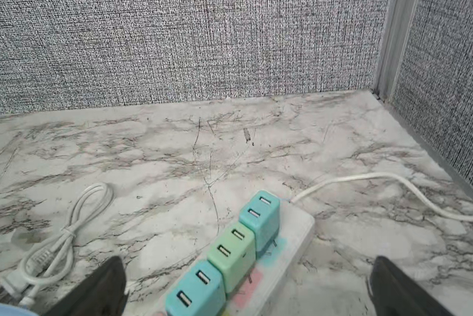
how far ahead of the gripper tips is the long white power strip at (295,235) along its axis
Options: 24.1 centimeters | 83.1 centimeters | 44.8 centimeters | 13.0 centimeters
13.0 centimeters

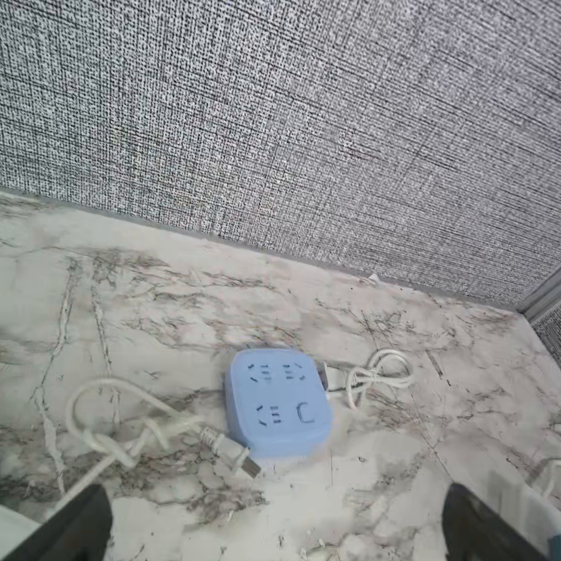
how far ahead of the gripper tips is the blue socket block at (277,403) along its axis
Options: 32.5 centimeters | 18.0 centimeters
18.0 centimeters

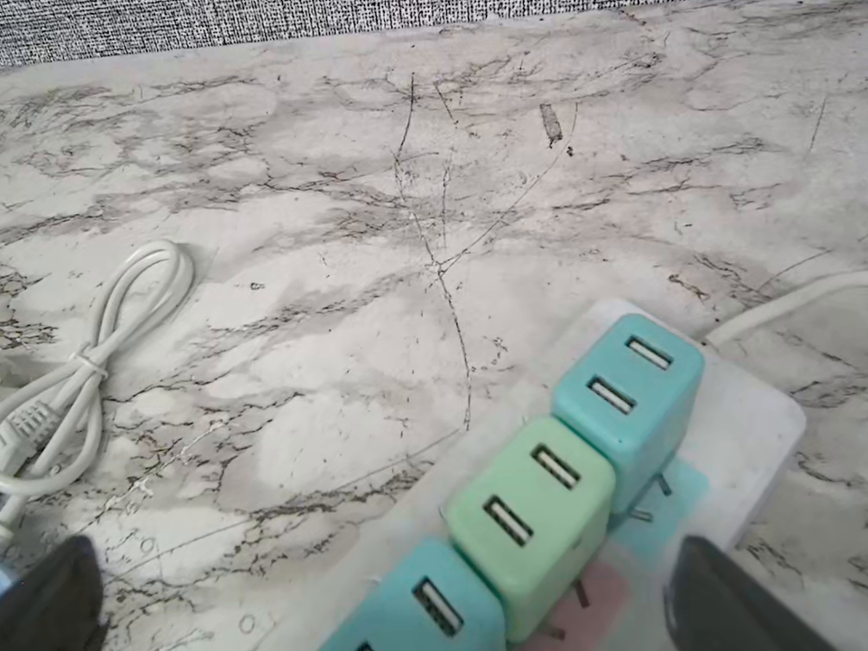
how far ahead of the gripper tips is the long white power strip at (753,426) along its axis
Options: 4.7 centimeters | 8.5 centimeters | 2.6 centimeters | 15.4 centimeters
8.5 centimeters

